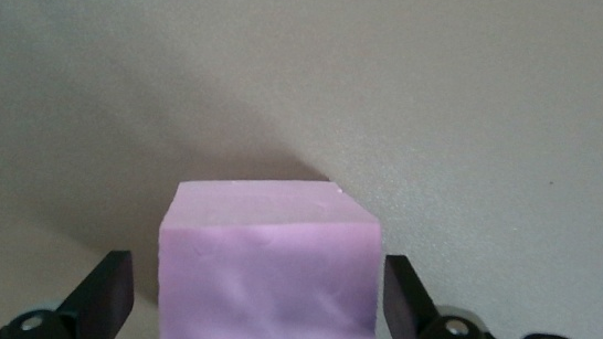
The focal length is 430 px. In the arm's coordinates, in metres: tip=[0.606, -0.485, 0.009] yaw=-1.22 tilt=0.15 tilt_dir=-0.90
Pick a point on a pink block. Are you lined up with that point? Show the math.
Pink block: pixel (270, 281)
Going straight down, the gripper lands at: (259, 275)
Offset right in the image ≈ 0.000 m
Offset up in the image ≈ 0.019 m
Image right, in the arm's axes = (cos(yaw), sin(yaw)) = (cos(-1.22), sin(-1.22)) = (0.344, -0.939)
Image up, in the arm's axes = (-sin(yaw), cos(yaw)) = (0.939, 0.344)
Move = offset right × image right + offset up × image up = 0.000 × (0.344, -0.939) + 0.019 × (0.939, 0.344) = (0.018, 0.007) m
Goal = tip + move = (0.606, -0.485) + (0.018, 0.007) = (0.624, -0.478) m
Distance to move = √(0.018² + 0.007²) = 0.019 m
Lined up (within 0.02 m)? 0.019 < 0.02, so yes
